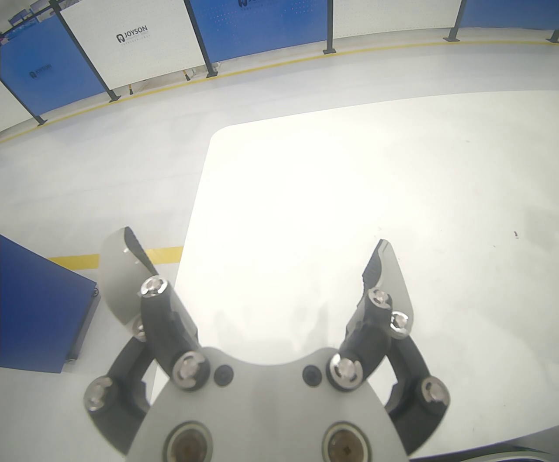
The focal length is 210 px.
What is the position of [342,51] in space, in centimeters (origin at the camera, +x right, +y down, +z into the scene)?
(83.5, -212.0, 236.6)

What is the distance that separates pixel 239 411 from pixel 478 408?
26.8cm

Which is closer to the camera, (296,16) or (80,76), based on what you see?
(296,16)

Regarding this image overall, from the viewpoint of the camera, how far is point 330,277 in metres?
0.276

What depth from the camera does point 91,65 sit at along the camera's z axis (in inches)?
94.45

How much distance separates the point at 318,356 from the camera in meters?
0.067

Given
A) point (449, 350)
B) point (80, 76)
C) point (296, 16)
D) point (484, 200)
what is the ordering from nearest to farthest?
point (449, 350), point (484, 200), point (296, 16), point (80, 76)

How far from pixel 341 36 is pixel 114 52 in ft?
8.885

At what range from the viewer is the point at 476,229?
0.275 m

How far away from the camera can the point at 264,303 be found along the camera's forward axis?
273 millimetres

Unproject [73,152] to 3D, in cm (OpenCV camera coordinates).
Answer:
(-220.8, -87.1, 218.3)

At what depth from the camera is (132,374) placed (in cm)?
7.2

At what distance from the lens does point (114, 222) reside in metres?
1.475

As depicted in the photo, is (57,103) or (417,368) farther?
(57,103)

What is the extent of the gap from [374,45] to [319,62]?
714 mm

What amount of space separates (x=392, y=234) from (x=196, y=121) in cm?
223.8

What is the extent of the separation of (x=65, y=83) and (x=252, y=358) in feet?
13.746

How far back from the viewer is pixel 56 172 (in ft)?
6.655

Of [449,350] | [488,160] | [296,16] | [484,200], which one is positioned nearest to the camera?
[449,350]

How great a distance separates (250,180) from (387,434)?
15.87 inches

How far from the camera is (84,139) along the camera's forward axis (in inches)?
90.18

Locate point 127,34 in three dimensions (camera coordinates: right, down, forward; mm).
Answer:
(-1644, -2227, 2162)

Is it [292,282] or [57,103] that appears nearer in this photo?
[292,282]
